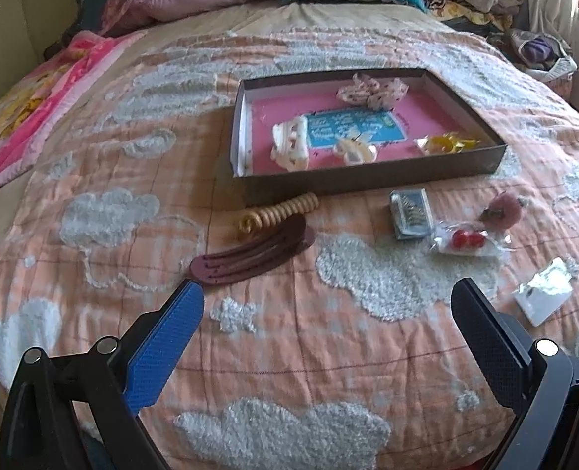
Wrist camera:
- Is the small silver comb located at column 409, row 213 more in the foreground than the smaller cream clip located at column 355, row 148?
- Yes
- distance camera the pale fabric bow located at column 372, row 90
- It's roughly 38.4 centimetres from the lens.
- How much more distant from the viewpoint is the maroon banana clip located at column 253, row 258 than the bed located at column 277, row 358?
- Approximately 4.5 centimetres.
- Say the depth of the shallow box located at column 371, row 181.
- Around 28.3 centimetres.
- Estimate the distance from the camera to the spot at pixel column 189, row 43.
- I'd say 65.8 centimetres.
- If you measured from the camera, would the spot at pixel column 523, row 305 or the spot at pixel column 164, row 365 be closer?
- The nearer one is the spot at pixel column 164, row 365.
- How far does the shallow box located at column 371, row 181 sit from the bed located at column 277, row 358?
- Estimated: 18.3 centimetres.
